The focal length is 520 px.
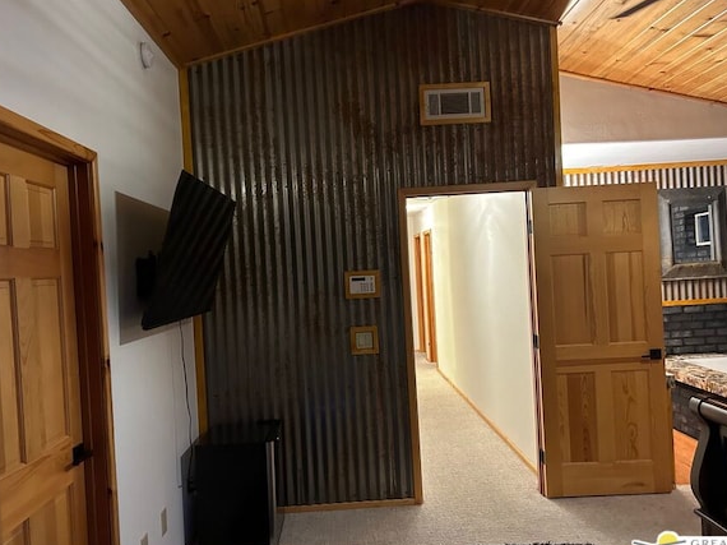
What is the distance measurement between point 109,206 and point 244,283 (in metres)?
1.28

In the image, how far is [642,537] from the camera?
112 inches

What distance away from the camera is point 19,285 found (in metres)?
1.58

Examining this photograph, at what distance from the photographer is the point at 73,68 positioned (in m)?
1.88

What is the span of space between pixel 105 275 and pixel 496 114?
257cm

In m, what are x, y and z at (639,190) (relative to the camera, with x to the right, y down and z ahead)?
(1.77, -0.52, 3.36)

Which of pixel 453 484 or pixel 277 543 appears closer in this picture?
pixel 277 543

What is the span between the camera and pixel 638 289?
3.38m

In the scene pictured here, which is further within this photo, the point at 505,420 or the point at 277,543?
the point at 505,420

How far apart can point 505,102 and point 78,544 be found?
3285 mm

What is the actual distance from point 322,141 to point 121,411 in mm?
2017

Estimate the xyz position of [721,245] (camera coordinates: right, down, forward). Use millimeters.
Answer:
(3509, -263, 5137)

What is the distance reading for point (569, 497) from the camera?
334 centimetres

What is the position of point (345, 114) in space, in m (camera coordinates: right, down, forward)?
(-0.12, -1.02, 3.35)

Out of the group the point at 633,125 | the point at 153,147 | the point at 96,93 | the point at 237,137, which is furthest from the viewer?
the point at 633,125

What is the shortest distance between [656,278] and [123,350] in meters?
3.16

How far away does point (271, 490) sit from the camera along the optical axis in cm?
286

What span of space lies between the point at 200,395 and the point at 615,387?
2670 millimetres

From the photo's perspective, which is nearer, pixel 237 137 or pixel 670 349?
pixel 237 137

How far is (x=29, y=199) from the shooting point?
5.46 ft

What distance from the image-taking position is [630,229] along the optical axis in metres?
3.36

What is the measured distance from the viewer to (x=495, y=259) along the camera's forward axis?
440cm

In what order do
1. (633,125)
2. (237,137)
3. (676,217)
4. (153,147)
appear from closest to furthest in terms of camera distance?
(153,147) < (237,137) < (633,125) < (676,217)
